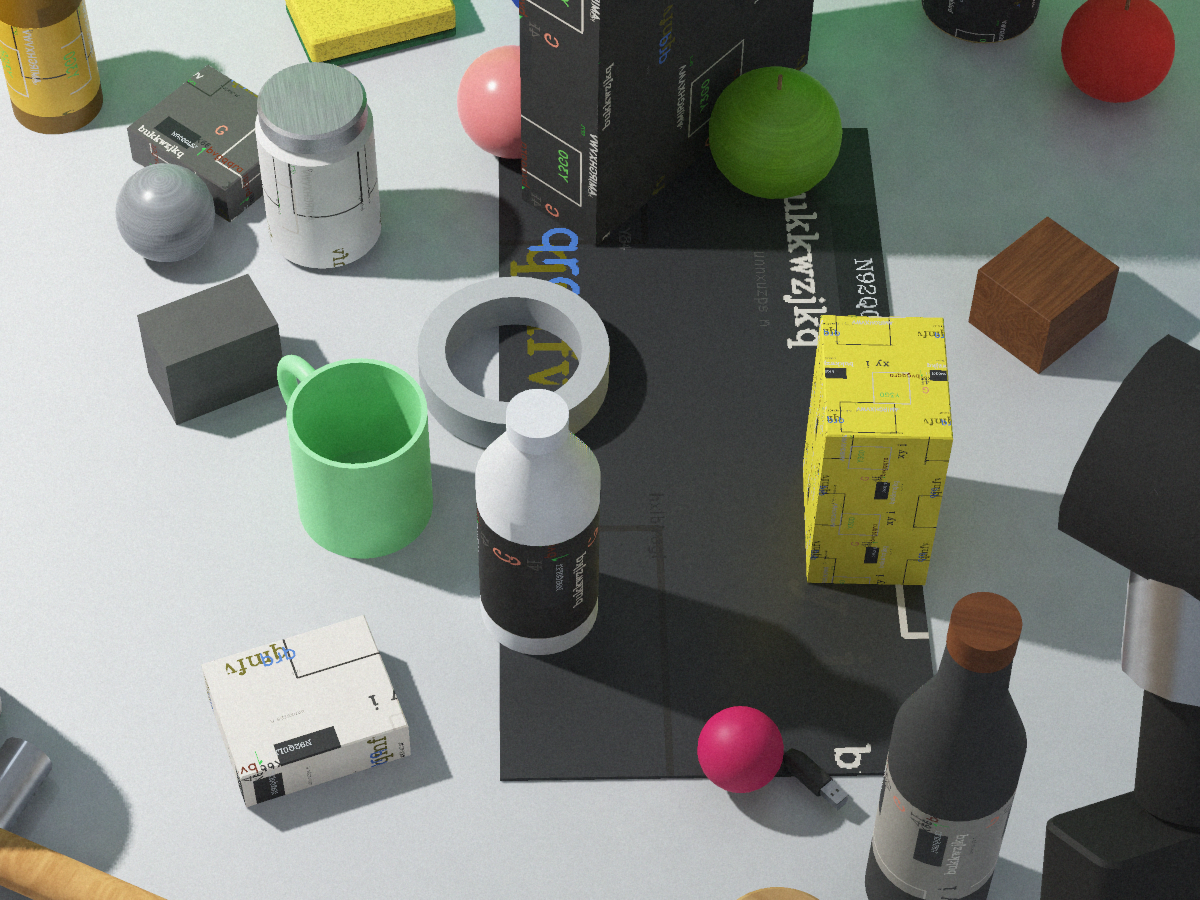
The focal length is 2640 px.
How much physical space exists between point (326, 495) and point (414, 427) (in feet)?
0.22

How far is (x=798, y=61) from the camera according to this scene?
162.3cm

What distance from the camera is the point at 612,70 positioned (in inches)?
56.70

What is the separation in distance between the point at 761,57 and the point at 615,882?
21.21 inches

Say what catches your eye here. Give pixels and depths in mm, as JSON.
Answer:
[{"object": "bottle", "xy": [952, 765], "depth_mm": 1156}]

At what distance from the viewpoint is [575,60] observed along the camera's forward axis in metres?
1.44

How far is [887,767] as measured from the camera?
1.20m

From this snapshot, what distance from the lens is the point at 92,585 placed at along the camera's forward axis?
139.4 cm

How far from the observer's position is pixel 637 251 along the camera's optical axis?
60.61 inches

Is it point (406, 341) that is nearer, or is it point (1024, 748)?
point (1024, 748)

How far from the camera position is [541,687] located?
1.36m

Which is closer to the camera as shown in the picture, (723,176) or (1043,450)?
(1043,450)

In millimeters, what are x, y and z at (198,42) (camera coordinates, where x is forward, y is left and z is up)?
(1645, 250, 254)

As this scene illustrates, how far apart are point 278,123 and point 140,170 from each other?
4.19 inches

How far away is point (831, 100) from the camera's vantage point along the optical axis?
5.034 feet

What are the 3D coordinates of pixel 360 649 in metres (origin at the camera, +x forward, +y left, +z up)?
(1.337, 0.121, -0.101)

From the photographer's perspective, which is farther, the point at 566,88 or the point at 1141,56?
the point at 1141,56

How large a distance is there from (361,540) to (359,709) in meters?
0.11
